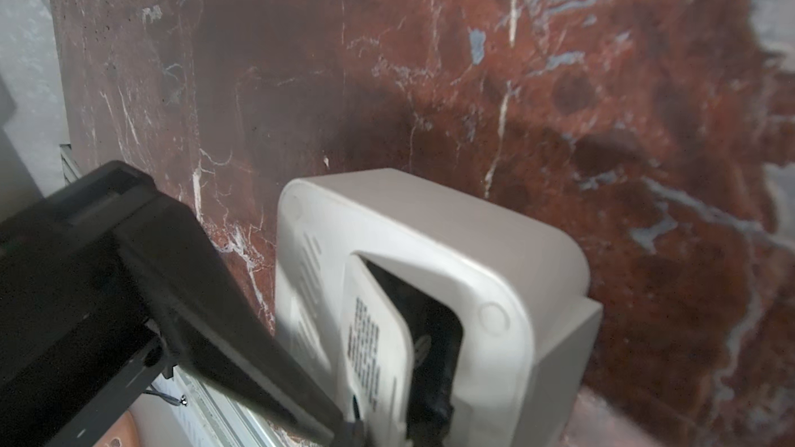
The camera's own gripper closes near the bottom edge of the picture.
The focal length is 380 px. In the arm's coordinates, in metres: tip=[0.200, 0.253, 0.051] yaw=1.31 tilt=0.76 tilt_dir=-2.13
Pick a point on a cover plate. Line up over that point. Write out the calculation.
Cover plate: pixel (375, 348)
Going straight down, the gripper lands at: (479, 356)
Gap right in the image ≈ 0.000 m
Gap up in the image ≈ 0.025 m
Image right, in the arm's axes = (cos(yaw), sin(yaw)) = (cos(1.31), sin(1.31)) = (0.258, 0.966)
Image up, in the arm's axes = (-sin(yaw), cos(yaw)) = (-0.966, 0.258)
Move = gap right * image right + gap up * image up = 0.000 * (0.258, 0.966) + 0.025 * (-0.966, 0.258) = (-0.024, 0.006) m
New position = tip + move = (0.200, 0.253) + (-0.024, 0.006) = (0.176, 0.259) m
Distance to move = sqrt((-0.024)^2 + 0.006^2) = 0.025 m
Lined up before moving (within 0.02 m)? 0.025 >= 0.02, so no
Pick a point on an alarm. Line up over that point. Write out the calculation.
Alarm: pixel (441, 242)
Going straight down, the gripper lands at: (479, 356)
Gap right in the image ≈ 0.009 m, ignoring height (the point only appears left of the landing spot because of the viewpoint)
Gap up in the image ≈ 0.048 m
Image right, in the arm's axes = (cos(yaw), sin(yaw)) = (cos(1.31), sin(1.31)) = (0.258, 0.966)
Image up, in the arm's axes = (-sin(yaw), cos(yaw)) = (-0.966, 0.258)
Move = gap right * image right + gap up * image up = 0.009 * (0.258, 0.966) + 0.048 * (-0.966, 0.258) = (-0.044, 0.021) m
New position = tip + move = (0.200, 0.253) + (-0.044, 0.021) = (0.156, 0.274) m
Distance to move = sqrt((-0.044)^2 + 0.021^2) = 0.049 m
Lined up before moving (within 0.02 m)? 0.049 >= 0.02, so no
